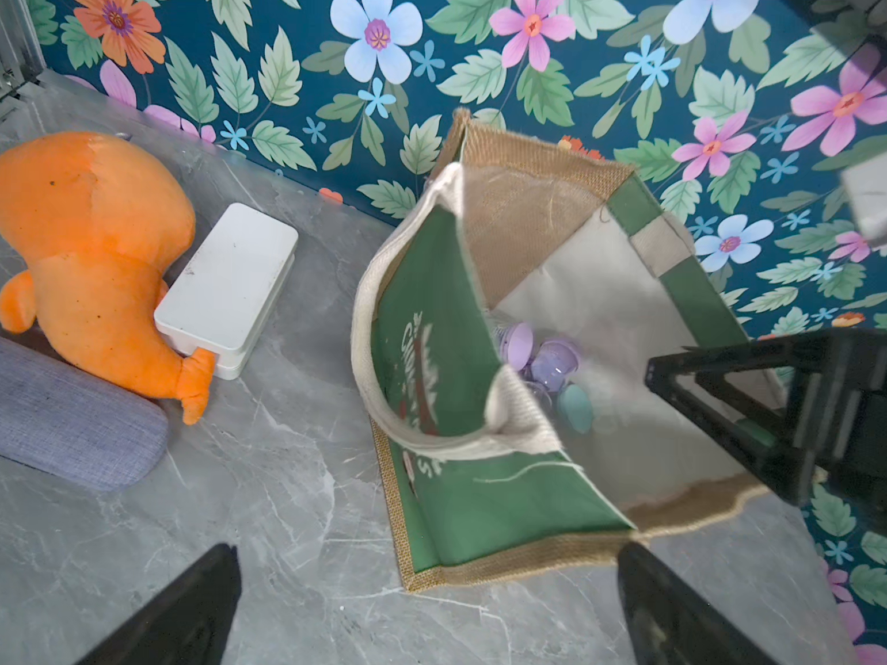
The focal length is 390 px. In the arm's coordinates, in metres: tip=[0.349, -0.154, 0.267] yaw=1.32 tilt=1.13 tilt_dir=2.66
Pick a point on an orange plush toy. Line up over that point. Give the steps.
Orange plush toy: at (92, 253)
Going straight down, the gripper lands at: (287, 607)
Offset right in the picture ≈ -0.185 m
Offset up in the picture ≈ 0.196 m
Picture right, in the arm's axes = (cos(yaw), sin(yaw)) = (cos(1.32), sin(1.32)) = (0.248, 0.969)
Picture up, in the arm's axes = (-sin(yaw), cos(yaw)) = (-0.969, 0.248)
Move = offset right × picture right + offset up × picture up = -0.185 × (0.248, 0.969) + 0.196 × (-0.969, 0.248) = (-0.236, -0.131) m
Target = tip + move = (0.349, -0.154) + (-0.236, -0.131) = (0.113, -0.285) m
Length of the move = √((-0.236)² + (-0.131)²) = 0.270 m
Lined up before the move (within 0.02 m)? 0.270 ≥ 0.02, so no
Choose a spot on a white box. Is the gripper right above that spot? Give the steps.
White box: at (229, 283)
Going straight down, the gripper lands at: (287, 607)
Offset right in the picture ≈ -0.099 m
Offset up in the picture ≈ 0.212 m
Picture right, in the arm's axes = (cos(yaw), sin(yaw)) = (cos(1.32), sin(1.32)) = (0.248, 0.969)
Picture up, in the arm's axes = (-sin(yaw), cos(yaw)) = (-0.969, 0.248)
Move = offset right × picture right + offset up × picture up = -0.099 × (0.248, 0.969) + 0.212 × (-0.969, 0.248) = (-0.230, -0.043) m
Target = tip + move = (0.349, -0.154) + (-0.230, -0.043) = (0.119, -0.197) m
Length of the move = √((-0.230)² + (-0.043)²) = 0.234 m
Lined up (within 0.02 m)? 0.234 ≥ 0.02, so no
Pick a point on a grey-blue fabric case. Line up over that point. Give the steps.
Grey-blue fabric case: at (19, 409)
Going straight down, the gripper lands at: (287, 607)
Offset right in the picture ≈ -0.189 m
Offset up in the picture ≈ 0.095 m
Picture right, in the arm's axes = (cos(yaw), sin(yaw)) = (cos(1.32), sin(1.32)) = (0.248, 0.969)
Picture up, in the arm's axes = (-sin(yaw), cos(yaw)) = (-0.969, 0.248)
Move = offset right × picture right + offset up × picture up = -0.189 × (0.248, 0.969) + 0.095 × (-0.969, 0.248) = (-0.139, -0.160) m
Target = tip + move = (0.349, -0.154) + (-0.139, -0.160) = (0.210, -0.314) m
Length of the move = √((-0.139)² + (-0.160)²) = 0.212 m
Lined up before the move (within 0.02 m)? 0.212 ≥ 0.02, so no
